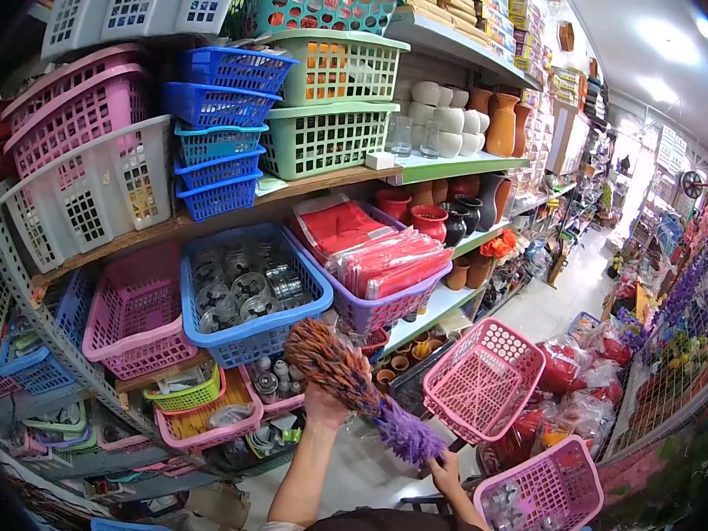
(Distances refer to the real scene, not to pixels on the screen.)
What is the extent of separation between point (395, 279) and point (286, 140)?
334mm

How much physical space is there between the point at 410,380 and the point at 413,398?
0.472 feet

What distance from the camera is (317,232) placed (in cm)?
67.3

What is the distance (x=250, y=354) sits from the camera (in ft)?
1.74

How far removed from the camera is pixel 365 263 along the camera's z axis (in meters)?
0.56

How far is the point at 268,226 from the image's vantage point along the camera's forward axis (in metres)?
0.72

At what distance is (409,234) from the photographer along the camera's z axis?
66.9cm

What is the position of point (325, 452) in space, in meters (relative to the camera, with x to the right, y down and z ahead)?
(-0.049, 0.309, 0.369)

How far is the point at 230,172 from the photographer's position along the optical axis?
33.4 cm

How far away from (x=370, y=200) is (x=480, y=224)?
481 mm

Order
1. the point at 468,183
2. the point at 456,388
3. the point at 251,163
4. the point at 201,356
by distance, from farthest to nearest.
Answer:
the point at 468,183 > the point at 456,388 > the point at 201,356 > the point at 251,163

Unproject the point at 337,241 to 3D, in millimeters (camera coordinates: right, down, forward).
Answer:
(-38, -57, 637)

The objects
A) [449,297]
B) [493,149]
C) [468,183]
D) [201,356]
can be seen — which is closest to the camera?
[201,356]

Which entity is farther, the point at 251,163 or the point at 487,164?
the point at 487,164

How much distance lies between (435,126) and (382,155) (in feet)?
0.98

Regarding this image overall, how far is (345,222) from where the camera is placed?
0.71 m

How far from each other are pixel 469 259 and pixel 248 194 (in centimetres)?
119.3

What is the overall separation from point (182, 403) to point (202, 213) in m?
0.51

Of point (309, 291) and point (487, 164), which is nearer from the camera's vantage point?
point (309, 291)

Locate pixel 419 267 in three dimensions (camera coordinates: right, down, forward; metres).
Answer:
(0.141, 0.003, 0.571)

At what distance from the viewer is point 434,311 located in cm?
128.0

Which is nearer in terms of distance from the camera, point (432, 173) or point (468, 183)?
point (432, 173)

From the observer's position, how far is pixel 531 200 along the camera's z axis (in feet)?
4.31
